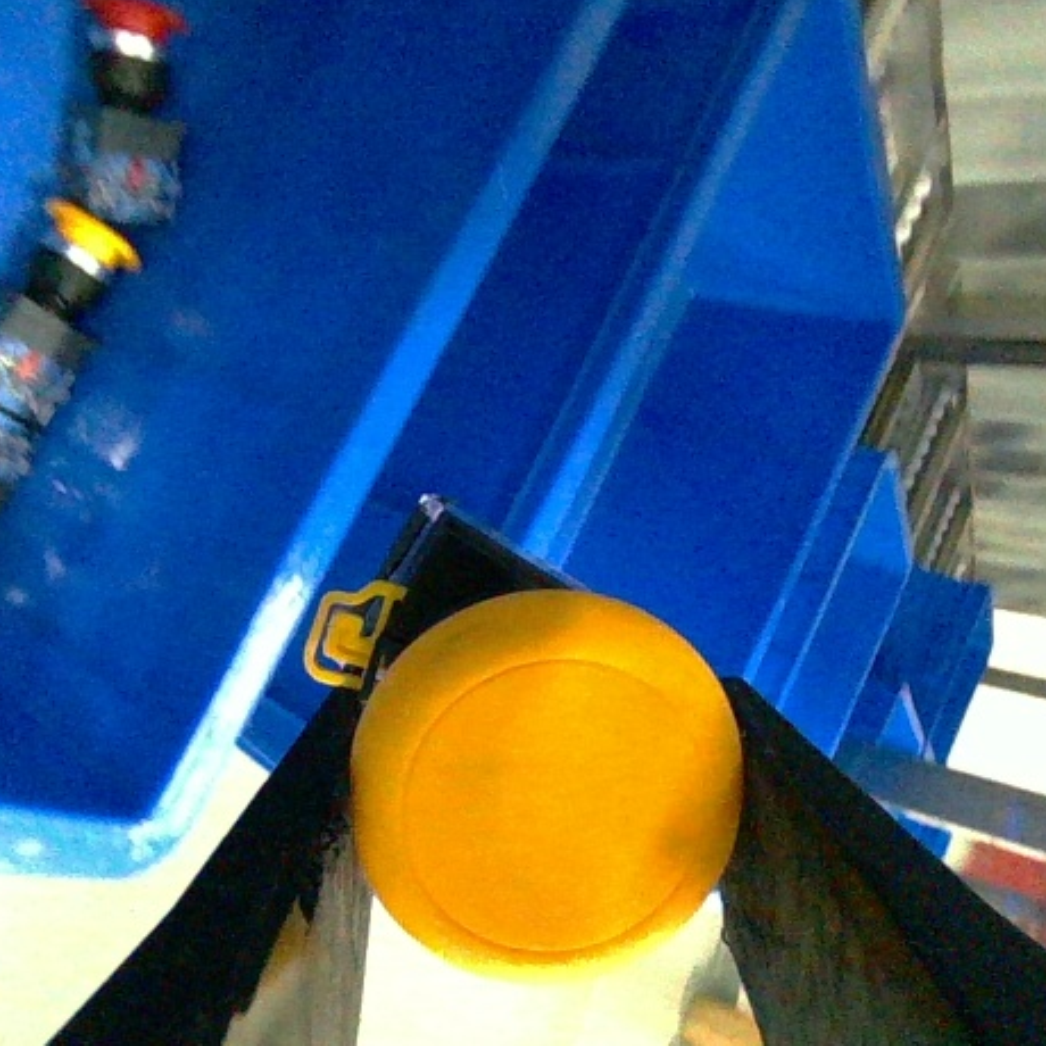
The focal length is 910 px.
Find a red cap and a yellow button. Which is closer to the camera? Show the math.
Red cap: at (133, 12), depth ≈ 32.7 cm
Yellow button: at (546, 749), depth ≈ 8.0 cm
Compare the depths: 8.0 < 32.7
Closer to the camera: yellow button
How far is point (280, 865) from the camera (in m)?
0.07
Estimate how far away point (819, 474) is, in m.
0.67
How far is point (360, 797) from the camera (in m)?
0.08
